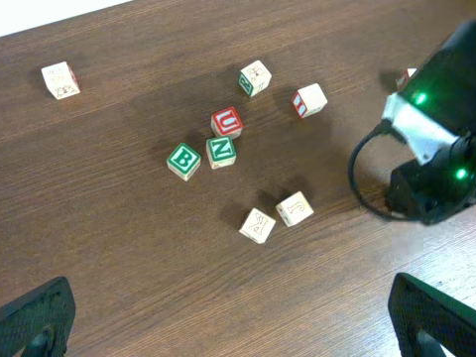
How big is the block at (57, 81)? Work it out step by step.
Actual size: about 3.3 cm
Opposite edges: (47, 85), (73, 76)
Size in pixels = sqrt((73 - 47)^2 + (85 - 76)^2) = 28 px
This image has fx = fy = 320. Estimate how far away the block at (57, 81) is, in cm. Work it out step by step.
Depth = focal length * actual size / size in pixels = 320 * 3.3 / 28 = 37.7 cm
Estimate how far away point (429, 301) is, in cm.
7.7
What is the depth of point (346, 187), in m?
0.428
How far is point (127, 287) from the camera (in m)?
0.369
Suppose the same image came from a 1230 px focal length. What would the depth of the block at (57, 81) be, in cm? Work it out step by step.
Depth = focal length * actual size / size in pixels = 1230 * 3.3 / 28 = 145.0 cm
